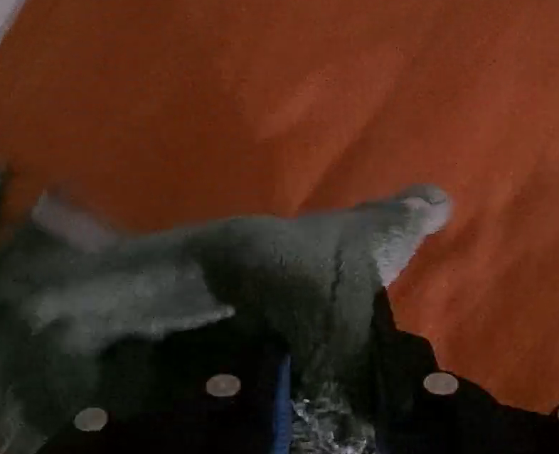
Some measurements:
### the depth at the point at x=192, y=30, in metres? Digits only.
0.59

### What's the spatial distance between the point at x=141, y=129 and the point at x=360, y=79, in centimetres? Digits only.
27

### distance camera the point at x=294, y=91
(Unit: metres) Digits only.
0.45

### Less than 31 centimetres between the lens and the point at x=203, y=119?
No.

